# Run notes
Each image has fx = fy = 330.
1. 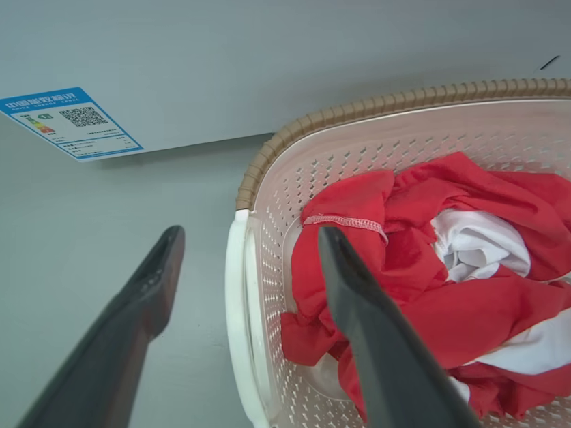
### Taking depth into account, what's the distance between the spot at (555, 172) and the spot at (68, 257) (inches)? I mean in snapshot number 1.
Best guess: 16.9 inches.

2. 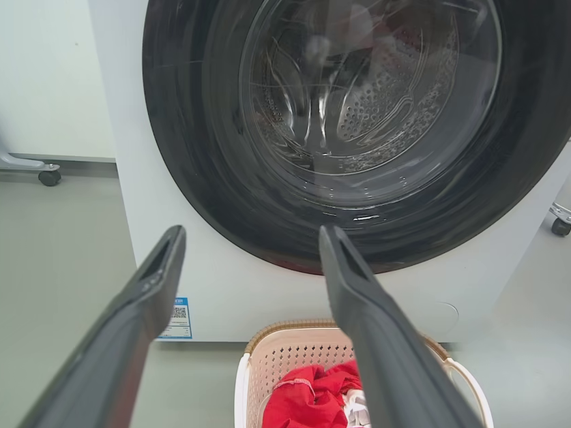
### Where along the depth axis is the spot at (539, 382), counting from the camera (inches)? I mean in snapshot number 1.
The camera is 8.7 inches from the spot at (539, 382).

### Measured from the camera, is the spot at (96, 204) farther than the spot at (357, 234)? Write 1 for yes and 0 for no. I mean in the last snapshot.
1

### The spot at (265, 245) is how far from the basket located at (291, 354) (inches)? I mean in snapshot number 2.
My estimate is 7.7 inches.

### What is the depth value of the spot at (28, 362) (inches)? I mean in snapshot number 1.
Around 11.4 inches.

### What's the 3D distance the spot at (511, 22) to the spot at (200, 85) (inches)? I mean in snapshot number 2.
Close to 13.3 inches.

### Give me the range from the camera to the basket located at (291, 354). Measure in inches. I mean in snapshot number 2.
Its depth is about 20.6 inches.

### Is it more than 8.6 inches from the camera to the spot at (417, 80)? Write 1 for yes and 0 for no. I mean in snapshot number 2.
1

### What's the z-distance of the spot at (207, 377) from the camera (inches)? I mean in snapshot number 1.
Depth: 10.5 inches.

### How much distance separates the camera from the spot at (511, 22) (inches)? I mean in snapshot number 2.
Looks like 14.7 inches.

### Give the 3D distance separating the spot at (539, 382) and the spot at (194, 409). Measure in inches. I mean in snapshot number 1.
About 9.8 inches.

